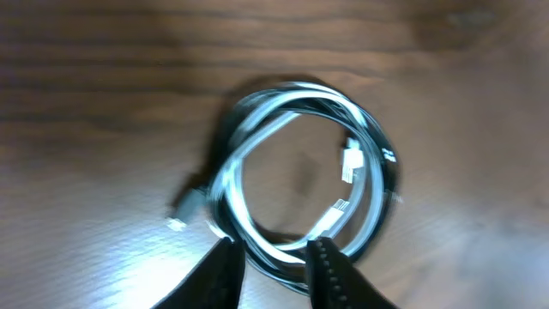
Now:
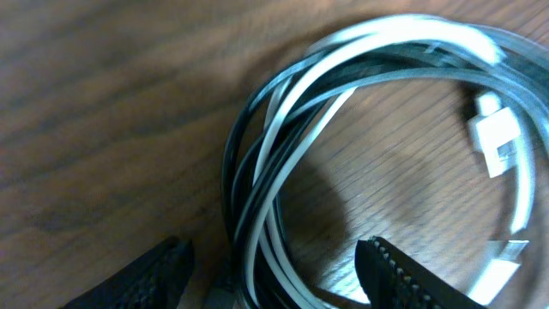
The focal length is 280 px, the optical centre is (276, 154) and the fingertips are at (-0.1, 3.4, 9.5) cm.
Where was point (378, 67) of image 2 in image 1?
[312, 106]
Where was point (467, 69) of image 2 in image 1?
[350, 124]
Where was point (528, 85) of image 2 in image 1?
[371, 143]
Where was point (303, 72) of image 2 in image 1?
[277, 95]
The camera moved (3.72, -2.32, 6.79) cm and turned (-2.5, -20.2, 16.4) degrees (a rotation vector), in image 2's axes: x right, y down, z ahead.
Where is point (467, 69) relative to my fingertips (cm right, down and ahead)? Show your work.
Same point in image 1: (350, 124)
Lens distortion: small, but there's too little parallax to triangulate reliably
Estimated depth ≈ 10.5 cm
Right of the camera = (x − centre x) × depth ÷ focal length = (467 − 276) × 10.5 ÷ 280 = 7.2 cm
Down from the camera = (y − centre y) × depth ÷ focal length = (69 − 154) × 10.5 ÷ 280 = -3.2 cm
From the fingertips = (right, down, depth) − fingertips = (7.2, -3.2, 10.5) − (-0.1, 3.4, 9.5) = (7.3, -6.6, 1.0) cm
Between the fingers? no
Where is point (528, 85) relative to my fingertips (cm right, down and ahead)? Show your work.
Same point in image 1: (371, 143)
Lens distortion: small, but there's too little parallax to triangulate reliably
Estimated depth ≈ 10.9 cm
Right of the camera ≈ 10.0 cm
Down from the camera ≈ -2.7 cm
From the fingertips = (right, down, depth) − fingertips = (10.0, -2.7, 10.9) − (-0.1, 3.4, 9.5) = (10.1, -6.1, 1.4) cm
Between the fingers? no
